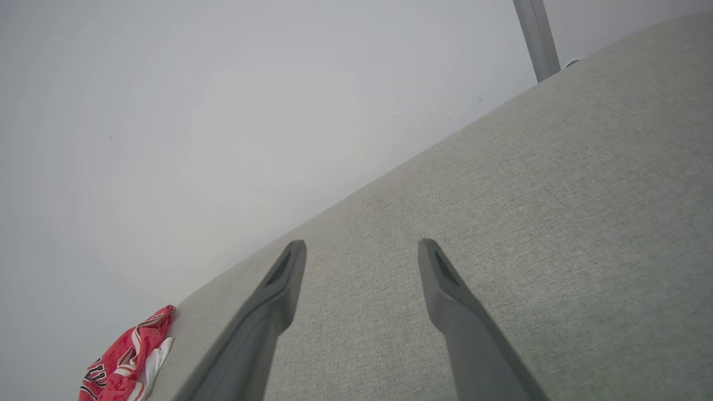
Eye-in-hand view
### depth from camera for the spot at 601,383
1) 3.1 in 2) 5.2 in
2) 5.2 in

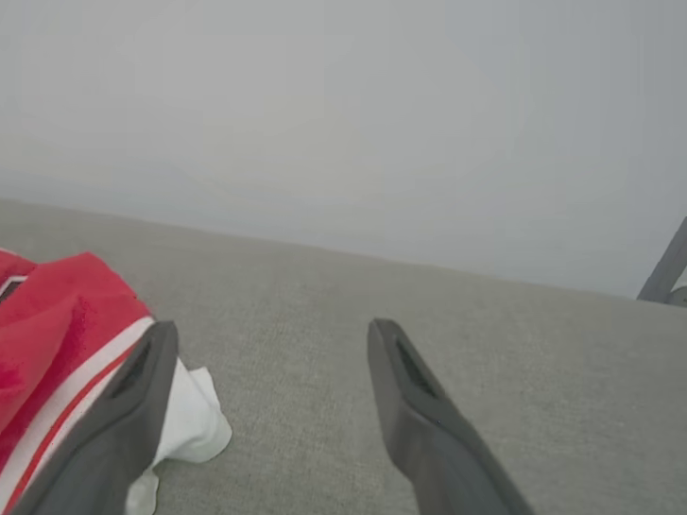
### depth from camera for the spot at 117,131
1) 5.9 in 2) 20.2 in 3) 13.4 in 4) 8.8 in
2) 20.2 in

